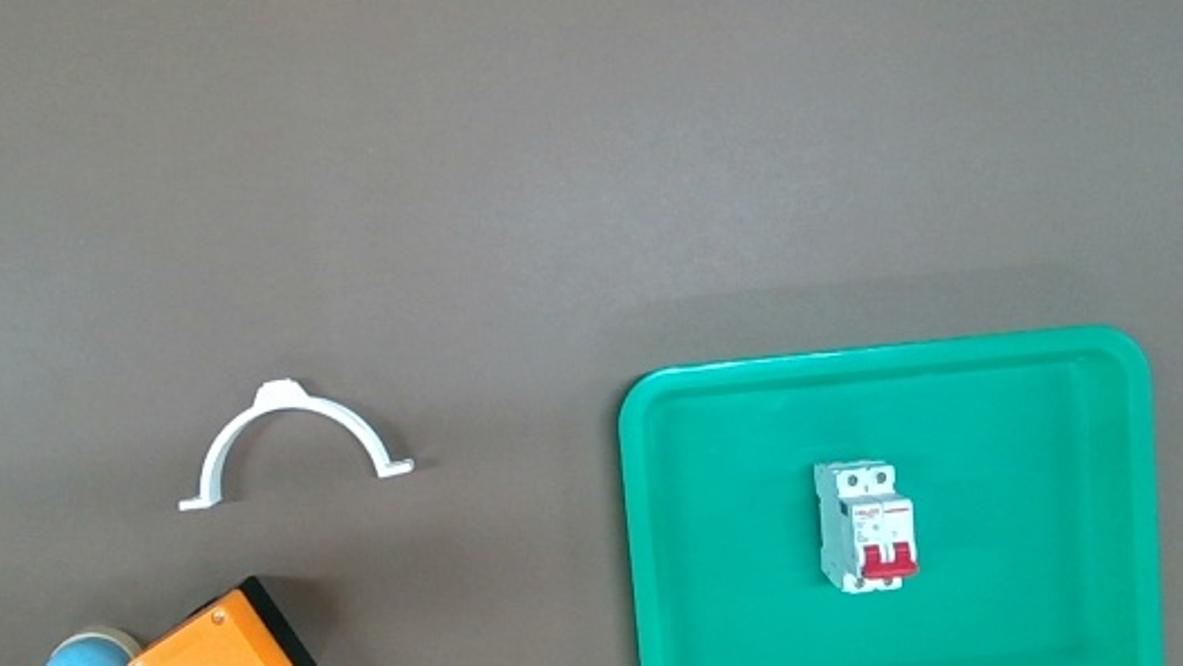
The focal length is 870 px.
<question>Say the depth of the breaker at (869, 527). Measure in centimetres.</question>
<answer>~50.7 cm</answer>
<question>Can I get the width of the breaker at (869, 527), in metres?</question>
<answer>~0.055 m</answer>
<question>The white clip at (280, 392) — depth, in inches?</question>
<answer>~21.8 in</answer>
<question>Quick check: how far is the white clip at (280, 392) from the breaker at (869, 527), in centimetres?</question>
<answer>~36.9 cm</answer>
